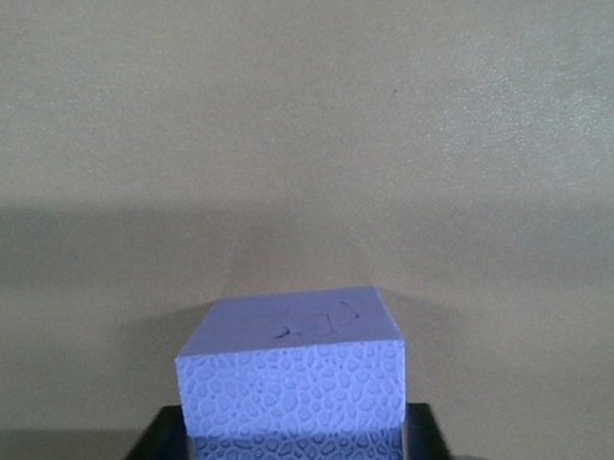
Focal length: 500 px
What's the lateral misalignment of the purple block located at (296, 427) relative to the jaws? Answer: Right: 0.2 cm.
